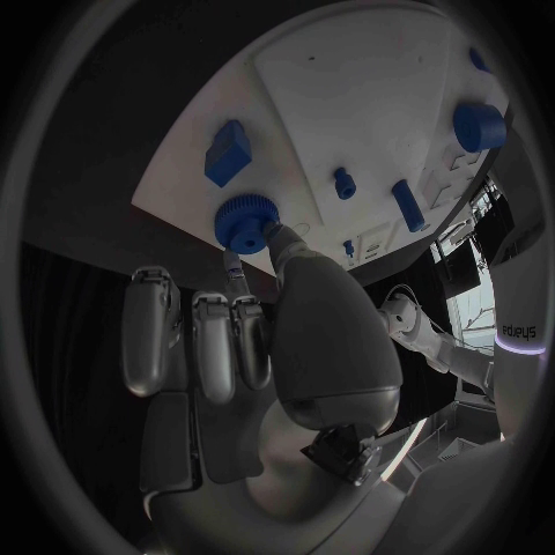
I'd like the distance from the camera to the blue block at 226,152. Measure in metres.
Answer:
0.057m
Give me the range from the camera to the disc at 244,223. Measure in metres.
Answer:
0.119m
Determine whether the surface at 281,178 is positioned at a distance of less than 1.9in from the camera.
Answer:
no
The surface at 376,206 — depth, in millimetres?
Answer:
130mm
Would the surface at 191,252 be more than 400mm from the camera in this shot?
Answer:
no
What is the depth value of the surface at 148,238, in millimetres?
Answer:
127mm
